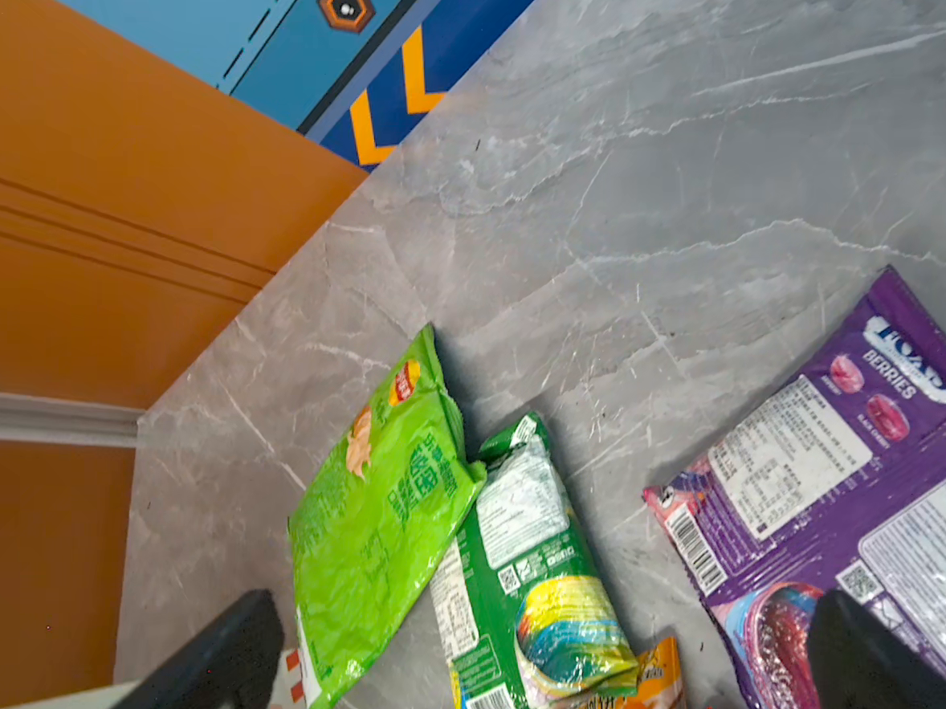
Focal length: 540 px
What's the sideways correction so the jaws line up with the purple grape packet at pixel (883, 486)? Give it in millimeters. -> right 140 mm
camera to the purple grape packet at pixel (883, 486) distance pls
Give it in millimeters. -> 217 mm
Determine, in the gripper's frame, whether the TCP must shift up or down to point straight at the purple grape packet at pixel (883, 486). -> down
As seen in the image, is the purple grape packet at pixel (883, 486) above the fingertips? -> yes
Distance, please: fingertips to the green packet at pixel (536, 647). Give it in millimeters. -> 243 mm
